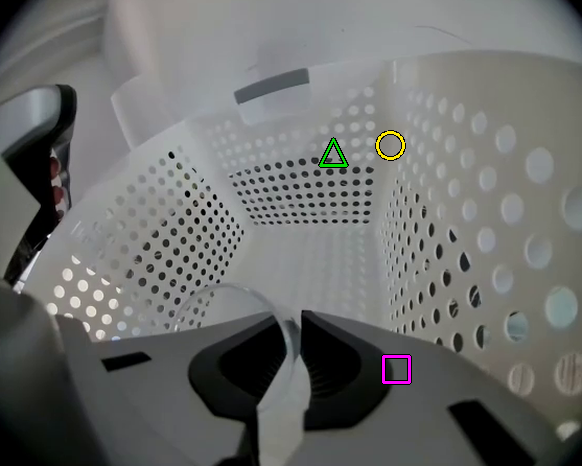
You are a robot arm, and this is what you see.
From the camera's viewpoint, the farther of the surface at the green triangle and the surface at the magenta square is the surface at the green triangle.
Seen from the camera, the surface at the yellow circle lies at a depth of 13 cm.
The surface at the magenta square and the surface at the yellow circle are 18 cm apart.
